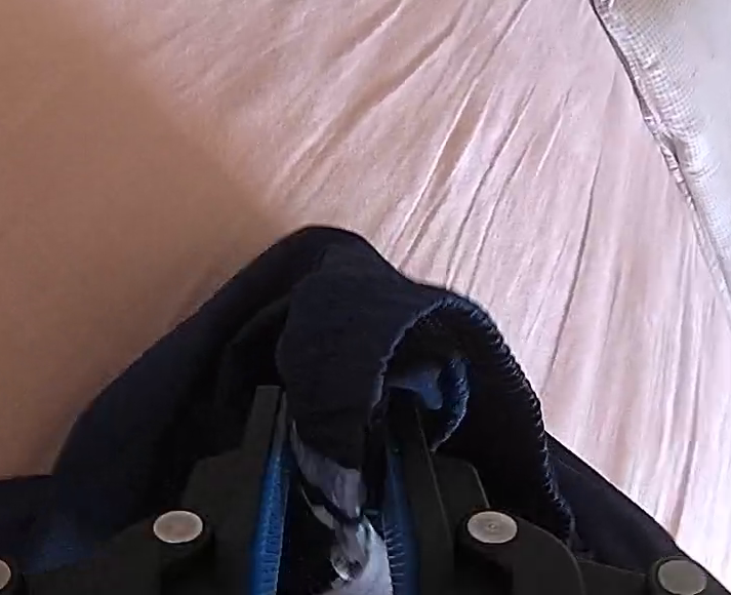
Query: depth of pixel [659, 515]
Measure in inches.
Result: 16.7 inches.
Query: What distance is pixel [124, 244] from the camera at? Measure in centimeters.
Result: 15.7 centimeters.
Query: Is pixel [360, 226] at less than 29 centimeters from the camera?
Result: Yep.
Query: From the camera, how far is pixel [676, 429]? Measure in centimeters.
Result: 46.9 centimeters.
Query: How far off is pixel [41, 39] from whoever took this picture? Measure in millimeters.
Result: 143 millimeters.
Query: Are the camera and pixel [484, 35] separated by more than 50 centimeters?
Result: Nope.
